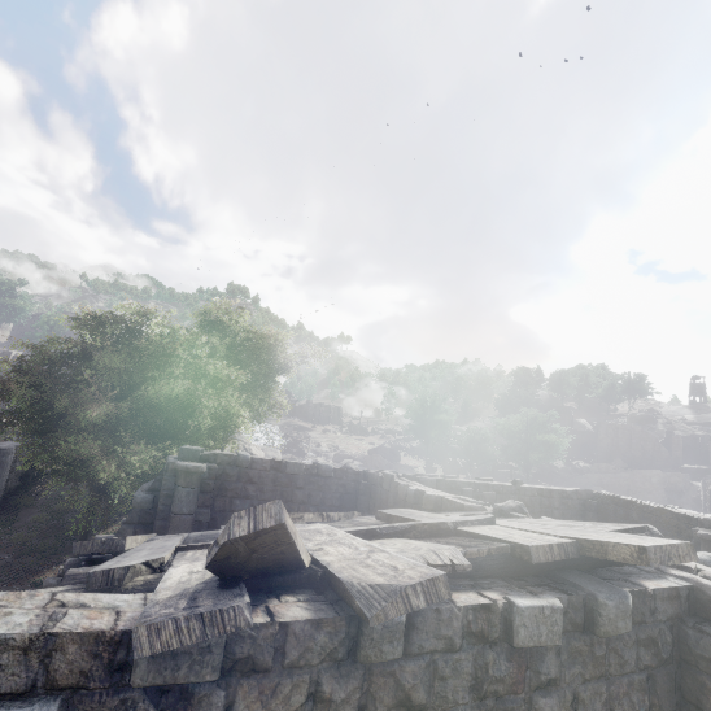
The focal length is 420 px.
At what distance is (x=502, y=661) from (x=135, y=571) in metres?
3.71

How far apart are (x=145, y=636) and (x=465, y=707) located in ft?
8.75

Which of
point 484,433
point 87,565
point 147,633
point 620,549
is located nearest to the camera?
point 147,633

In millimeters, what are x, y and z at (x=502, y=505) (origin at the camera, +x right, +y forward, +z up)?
(2791, 7784, -2841)

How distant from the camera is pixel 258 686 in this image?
2992 millimetres

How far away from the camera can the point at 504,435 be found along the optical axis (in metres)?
64.0

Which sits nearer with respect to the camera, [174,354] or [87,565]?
[87,565]

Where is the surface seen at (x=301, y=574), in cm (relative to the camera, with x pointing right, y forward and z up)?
(-47, 375, -195)

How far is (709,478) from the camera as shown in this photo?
57210 mm

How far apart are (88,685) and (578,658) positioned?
4047 mm

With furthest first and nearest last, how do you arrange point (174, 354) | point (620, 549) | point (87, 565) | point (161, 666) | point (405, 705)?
point (174, 354) > point (87, 565) > point (620, 549) > point (405, 705) > point (161, 666)

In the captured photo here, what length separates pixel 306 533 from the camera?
5.60 m

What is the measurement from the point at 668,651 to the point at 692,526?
1143 centimetres

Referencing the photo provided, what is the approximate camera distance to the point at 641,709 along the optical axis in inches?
161

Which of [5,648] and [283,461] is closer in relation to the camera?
[5,648]

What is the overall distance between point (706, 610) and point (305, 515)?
6.25 m

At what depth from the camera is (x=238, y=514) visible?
9.38ft

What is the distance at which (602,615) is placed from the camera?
3934 millimetres

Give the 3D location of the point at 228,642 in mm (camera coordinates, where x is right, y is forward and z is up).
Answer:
(-867, 2957, -1992)

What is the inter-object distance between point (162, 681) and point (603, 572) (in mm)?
4626

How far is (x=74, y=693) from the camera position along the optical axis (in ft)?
8.63

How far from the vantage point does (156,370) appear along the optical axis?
16486 mm

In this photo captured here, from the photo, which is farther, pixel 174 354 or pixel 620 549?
pixel 174 354
